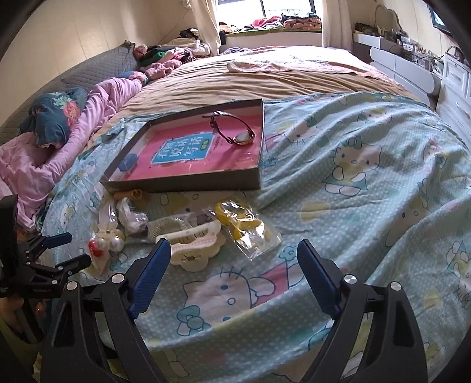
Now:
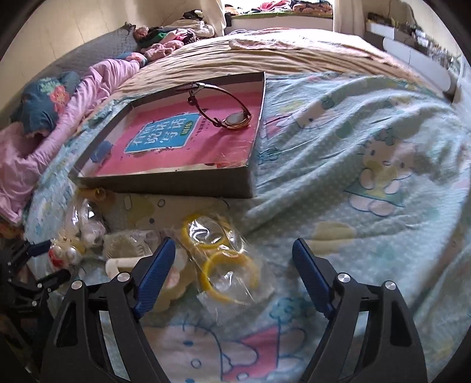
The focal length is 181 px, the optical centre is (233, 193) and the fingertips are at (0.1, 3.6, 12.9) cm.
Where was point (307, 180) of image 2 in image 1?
[295, 175]
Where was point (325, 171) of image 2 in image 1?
[307, 169]
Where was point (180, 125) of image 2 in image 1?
[199, 142]
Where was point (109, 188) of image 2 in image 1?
[144, 190]
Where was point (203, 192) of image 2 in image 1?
[225, 187]
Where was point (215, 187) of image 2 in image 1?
[234, 184]
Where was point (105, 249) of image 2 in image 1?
[149, 232]
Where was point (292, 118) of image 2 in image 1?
[284, 135]
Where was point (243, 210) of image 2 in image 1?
[255, 196]
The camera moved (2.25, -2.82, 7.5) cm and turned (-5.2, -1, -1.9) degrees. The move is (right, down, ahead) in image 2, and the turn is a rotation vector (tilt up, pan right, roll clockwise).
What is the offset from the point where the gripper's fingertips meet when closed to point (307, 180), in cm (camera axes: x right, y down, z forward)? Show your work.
Same point in image 1: (295, 175)
Lens distortion: small
Without the rotation = (295, 175) rotated by (5.2, 1, 1.9) degrees = (300, 160)
Shift in y = 160 - 180 = -20 px
Pixels from centre = 160 - 193 = -33 px
Depth = (focal length * move down - pixels from centre * move ahead) / shift = (181 * (-2.82) - (-33) * 7.5) / (-20) = (-510.42 - (-247.5)) / (-20) = -262.92 / (-20) = 13.1 cm
Right of the camera ~ 5.6 cm
Down from the camera ~ -1.0 cm
From the fingertips = (right, down, depth) - fingertips = (5.6, -1.0, 13.1) - (0.1, 3.6, 12.9) = (5.5, -4.6, 0.2) cm
Between the fingers? no
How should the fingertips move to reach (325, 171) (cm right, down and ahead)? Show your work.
Same point in image 1: (307, 169)
Lens distortion: large, but it mostly cancels out here
Without the rotation = (307, 169) rotated by (5.2, 1, 1.9) degrees = (313, 154)
Shift in y = 154 - 171 = -17 px
Pixels from centre = 154 - 193 = -39 px
Depth = (focal length * move down - pixels from centre * move ahead) / shift = (181 * (-2.82) - (-39) * 7.5) / (-17) = (-510.42 - (-292.5)) / (-17) = -217.92 / (-17) = 12.8 cm
Right of the camera ~ 7.2 cm
Down from the camera ~ -1.7 cm
From the fingertips = (right, down, depth) - fingertips = (7.2, -1.7, 12.8) - (0.1, 3.6, 12.9) = (7.1, -5.3, -0.1) cm
Between the fingers? no
